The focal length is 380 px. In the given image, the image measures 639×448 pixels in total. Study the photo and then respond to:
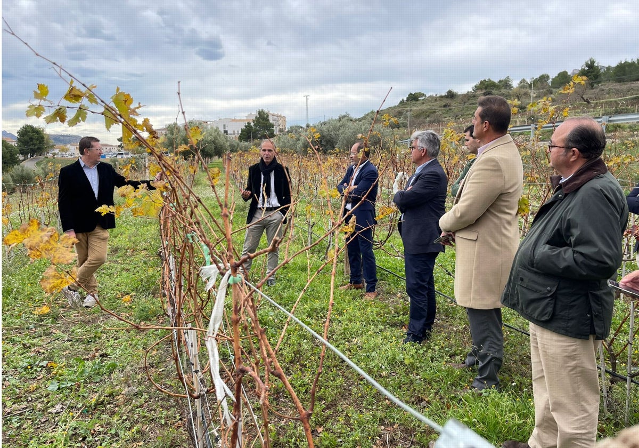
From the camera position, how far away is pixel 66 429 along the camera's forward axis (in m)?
2.69

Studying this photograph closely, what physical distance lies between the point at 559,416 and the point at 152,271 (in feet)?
17.7

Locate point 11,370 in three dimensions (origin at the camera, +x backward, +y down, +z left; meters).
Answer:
(-3.42, 1.33, 2.79)

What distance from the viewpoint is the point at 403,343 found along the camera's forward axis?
360 centimetres

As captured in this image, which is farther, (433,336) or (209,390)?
(433,336)

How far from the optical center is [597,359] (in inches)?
126

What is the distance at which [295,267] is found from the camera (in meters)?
5.91

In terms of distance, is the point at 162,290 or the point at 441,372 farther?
the point at 162,290

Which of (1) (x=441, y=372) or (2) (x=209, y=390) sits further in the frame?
(1) (x=441, y=372)

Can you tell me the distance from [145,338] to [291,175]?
7.14 metres

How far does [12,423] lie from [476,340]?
3.47 m

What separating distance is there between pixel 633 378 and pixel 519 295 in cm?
163

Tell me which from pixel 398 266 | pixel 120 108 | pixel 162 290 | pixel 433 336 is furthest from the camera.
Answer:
pixel 398 266

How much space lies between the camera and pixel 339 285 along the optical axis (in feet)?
17.3

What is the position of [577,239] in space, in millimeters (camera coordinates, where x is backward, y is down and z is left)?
(-1780, 72, -1217)

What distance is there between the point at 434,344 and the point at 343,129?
2102cm

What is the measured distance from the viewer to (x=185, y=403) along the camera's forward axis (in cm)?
301

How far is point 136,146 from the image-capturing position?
156 cm

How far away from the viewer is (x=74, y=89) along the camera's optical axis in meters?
1.35

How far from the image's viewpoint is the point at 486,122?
2598mm

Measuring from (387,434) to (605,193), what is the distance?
1.97 meters

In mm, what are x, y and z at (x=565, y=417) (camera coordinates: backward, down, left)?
(-1884, 966, -1230)

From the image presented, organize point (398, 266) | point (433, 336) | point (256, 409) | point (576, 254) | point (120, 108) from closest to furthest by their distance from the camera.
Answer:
point (120, 108)
point (576, 254)
point (256, 409)
point (433, 336)
point (398, 266)
